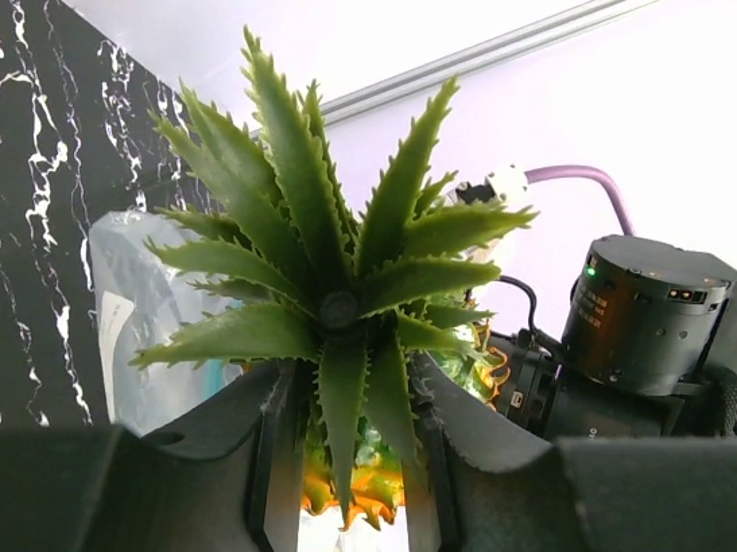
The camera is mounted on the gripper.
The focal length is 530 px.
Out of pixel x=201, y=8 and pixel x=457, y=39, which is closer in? Of pixel x=201, y=8 and pixel x=457, y=39, the camera is closer to pixel x=201, y=8.
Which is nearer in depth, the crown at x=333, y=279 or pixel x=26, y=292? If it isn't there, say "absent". In this photo, of the crown at x=333, y=279 and pixel x=26, y=292, the one closer to the camera is the crown at x=333, y=279.
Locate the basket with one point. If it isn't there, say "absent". absent
